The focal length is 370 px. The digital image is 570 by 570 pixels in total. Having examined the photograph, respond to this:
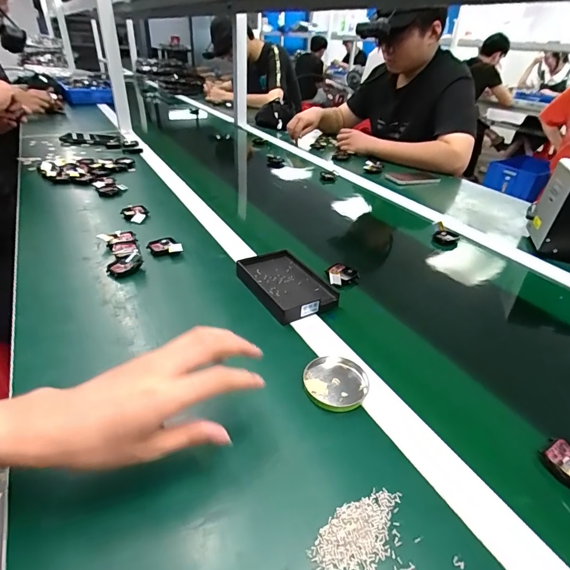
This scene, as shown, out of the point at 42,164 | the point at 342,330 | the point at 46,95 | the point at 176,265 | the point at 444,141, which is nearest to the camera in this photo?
the point at 342,330

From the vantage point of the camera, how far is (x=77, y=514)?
0.908 feet

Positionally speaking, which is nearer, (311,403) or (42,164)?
(311,403)

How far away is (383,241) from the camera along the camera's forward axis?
4.803 feet

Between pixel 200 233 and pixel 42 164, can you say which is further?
pixel 42 164

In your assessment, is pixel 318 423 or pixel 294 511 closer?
pixel 294 511

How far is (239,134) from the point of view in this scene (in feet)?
4.515

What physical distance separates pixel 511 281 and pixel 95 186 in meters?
0.896

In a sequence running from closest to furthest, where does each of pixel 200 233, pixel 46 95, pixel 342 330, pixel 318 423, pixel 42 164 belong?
pixel 318 423
pixel 342 330
pixel 200 233
pixel 42 164
pixel 46 95

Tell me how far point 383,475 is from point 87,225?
2.047ft

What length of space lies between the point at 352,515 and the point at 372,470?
4.2 centimetres

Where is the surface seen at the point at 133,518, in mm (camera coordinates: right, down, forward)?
(-114, 175, 275)

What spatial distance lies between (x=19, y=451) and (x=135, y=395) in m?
0.079

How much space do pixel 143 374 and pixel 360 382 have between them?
8.72 inches

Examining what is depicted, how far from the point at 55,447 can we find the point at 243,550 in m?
0.148

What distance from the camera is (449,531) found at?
27.4 centimetres

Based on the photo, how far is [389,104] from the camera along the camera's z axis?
1.210 meters

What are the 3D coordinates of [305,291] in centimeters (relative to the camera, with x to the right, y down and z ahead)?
(2.8, 0.9, 49.7)

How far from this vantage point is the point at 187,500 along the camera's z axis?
0.289 metres

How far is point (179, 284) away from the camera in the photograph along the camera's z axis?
0.539 meters

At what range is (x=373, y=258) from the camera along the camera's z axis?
151.9 cm

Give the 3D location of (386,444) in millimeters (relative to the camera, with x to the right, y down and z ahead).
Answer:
(91, 144, 332)

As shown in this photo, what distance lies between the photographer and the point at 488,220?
808 mm
